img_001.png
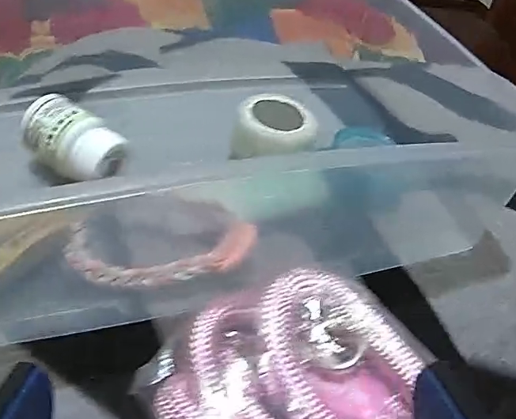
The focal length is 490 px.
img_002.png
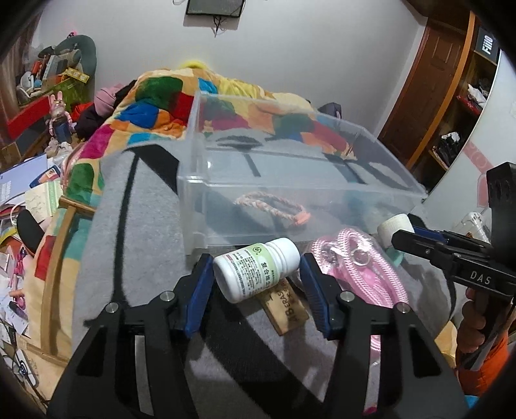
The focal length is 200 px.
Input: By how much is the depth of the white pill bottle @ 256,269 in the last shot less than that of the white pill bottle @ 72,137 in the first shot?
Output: 7.9 centimeters.
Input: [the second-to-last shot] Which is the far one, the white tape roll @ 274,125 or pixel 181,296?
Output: The white tape roll @ 274,125.
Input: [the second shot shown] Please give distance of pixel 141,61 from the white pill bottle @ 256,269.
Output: 174.6 centimeters.
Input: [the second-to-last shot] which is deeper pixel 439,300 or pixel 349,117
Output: Pixel 349,117.
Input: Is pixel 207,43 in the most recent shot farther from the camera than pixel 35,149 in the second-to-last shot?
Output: Yes.
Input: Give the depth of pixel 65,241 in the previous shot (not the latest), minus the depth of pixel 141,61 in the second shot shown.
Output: -89.7 centimeters.
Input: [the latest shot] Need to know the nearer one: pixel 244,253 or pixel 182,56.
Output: Pixel 244,253.
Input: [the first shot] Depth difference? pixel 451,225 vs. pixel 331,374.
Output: 5.4 centimeters.
